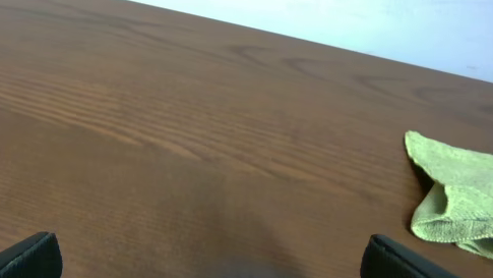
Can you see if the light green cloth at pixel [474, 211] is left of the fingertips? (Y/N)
N
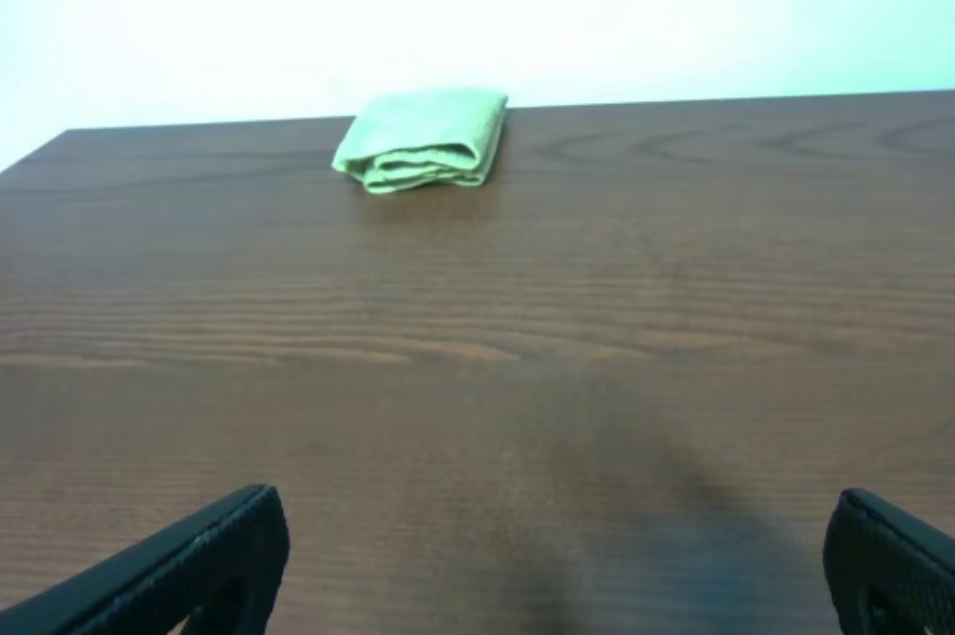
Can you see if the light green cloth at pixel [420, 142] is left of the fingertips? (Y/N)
Y
